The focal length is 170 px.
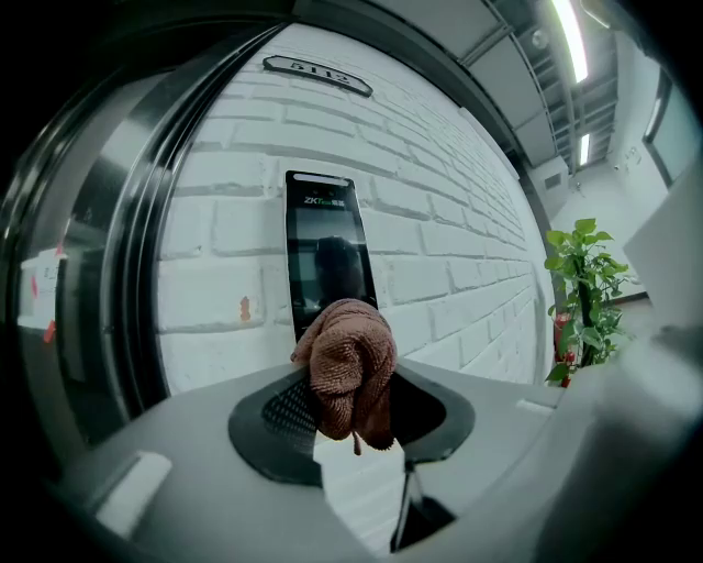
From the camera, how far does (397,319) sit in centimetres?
18.4

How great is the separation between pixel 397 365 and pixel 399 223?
0.598ft

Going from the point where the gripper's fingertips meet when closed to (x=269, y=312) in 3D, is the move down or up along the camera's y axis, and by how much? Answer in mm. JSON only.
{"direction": "up", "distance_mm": 26}

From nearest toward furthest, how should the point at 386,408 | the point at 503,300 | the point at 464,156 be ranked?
the point at 386,408
the point at 503,300
the point at 464,156

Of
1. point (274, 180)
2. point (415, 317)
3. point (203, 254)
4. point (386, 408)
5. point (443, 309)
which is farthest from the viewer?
point (443, 309)

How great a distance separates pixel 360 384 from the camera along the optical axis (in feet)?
0.277

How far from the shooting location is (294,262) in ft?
0.395

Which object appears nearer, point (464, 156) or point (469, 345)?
point (469, 345)

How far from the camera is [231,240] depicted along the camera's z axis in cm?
12.4

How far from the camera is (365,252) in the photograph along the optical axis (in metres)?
0.148

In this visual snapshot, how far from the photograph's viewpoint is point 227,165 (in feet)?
0.424

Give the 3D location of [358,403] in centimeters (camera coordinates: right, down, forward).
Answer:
(0.4, 7.2, 8.4)

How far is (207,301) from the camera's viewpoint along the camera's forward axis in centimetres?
10.8

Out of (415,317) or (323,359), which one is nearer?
(323,359)

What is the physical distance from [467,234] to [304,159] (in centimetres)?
33.7

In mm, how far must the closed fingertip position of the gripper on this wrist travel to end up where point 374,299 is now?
50

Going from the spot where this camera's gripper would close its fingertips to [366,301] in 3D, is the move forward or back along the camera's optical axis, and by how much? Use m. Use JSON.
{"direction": "forward", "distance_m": 0.028}

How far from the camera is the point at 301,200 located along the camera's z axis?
13.2 cm

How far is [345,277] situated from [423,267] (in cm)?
13.5

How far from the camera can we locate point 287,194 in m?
0.128

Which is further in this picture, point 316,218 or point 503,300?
point 503,300

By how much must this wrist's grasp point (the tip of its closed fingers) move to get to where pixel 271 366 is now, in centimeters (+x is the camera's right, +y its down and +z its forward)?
(-7.5, 1.9, 1.1)

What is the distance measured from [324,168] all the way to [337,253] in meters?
0.124

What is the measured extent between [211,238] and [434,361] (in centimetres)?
29.0

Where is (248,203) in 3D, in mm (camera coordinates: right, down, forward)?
(-99, -73, 135)

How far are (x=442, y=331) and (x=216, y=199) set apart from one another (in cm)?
31.3

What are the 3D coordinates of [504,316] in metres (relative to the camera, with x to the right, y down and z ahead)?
(0.411, 0.097, 0.349)
